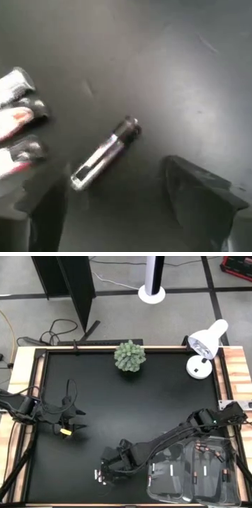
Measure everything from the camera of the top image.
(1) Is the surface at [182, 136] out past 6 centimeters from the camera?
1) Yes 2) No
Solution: 1)
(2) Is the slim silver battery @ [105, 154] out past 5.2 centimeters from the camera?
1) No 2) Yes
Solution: 2)
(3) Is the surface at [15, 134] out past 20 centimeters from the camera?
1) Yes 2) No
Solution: 2)
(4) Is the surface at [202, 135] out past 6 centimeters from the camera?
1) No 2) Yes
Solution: 2)
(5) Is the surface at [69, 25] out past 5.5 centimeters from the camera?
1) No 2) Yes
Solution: 2)
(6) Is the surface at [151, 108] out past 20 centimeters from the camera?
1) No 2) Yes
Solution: 1)
